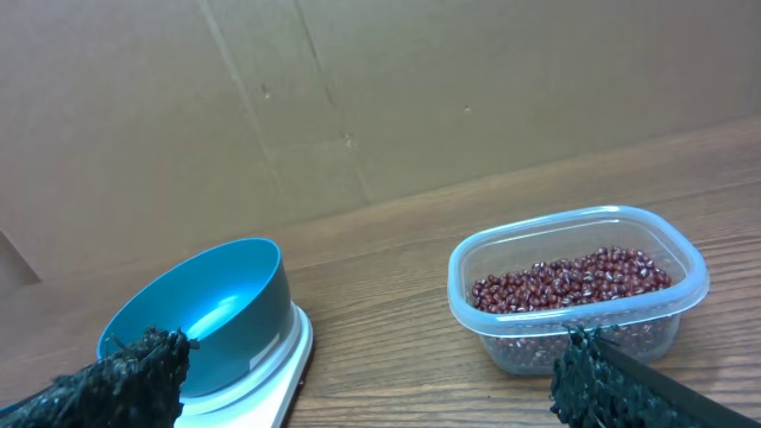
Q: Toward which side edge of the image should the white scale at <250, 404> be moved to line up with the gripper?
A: right
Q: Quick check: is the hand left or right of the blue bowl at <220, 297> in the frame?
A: right
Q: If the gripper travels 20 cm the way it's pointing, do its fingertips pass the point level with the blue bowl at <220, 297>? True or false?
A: false
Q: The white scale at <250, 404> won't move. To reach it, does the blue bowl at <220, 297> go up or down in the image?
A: down
